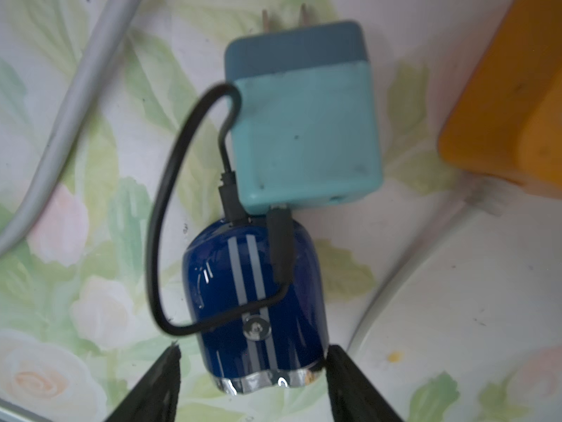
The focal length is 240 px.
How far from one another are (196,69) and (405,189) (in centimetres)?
9.7

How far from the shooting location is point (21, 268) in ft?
0.34

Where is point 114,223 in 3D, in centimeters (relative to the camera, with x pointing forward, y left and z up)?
(10.1, 7.8, -0.5)

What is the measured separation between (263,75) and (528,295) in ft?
0.54

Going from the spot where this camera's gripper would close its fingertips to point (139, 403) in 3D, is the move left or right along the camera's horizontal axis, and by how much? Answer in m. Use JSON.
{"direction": "left", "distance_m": 0.028}

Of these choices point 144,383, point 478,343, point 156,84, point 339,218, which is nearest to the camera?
point 144,383

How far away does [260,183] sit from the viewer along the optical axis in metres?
0.07

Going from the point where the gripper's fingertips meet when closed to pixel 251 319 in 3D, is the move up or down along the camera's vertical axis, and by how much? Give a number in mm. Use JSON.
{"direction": "up", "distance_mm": 19}

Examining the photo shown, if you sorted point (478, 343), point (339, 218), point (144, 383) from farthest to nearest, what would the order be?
point (478, 343)
point (339, 218)
point (144, 383)

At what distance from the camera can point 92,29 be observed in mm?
80

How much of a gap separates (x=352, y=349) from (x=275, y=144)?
4.58 inches

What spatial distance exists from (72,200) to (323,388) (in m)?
0.17

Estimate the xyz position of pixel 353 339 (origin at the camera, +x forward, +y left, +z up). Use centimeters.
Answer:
(13.3, -3.9, -6.6)

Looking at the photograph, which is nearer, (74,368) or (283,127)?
(283,127)

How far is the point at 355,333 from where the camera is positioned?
0.13m

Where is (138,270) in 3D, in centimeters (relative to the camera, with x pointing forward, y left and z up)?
(11.0, 7.2, -2.8)

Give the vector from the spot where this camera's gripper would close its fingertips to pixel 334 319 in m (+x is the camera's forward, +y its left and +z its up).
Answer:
(0.035, -0.038, 0.000)

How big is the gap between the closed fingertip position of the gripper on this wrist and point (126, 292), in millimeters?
74

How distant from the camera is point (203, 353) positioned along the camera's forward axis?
0.09 m

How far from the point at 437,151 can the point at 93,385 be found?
8.65 inches

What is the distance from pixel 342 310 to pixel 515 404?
0.14 m

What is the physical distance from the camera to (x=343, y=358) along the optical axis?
0.275 feet

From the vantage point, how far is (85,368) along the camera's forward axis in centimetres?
12.5

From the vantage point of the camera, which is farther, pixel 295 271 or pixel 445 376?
pixel 445 376

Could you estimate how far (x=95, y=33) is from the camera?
0.08 metres

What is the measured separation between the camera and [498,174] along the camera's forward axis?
88 millimetres
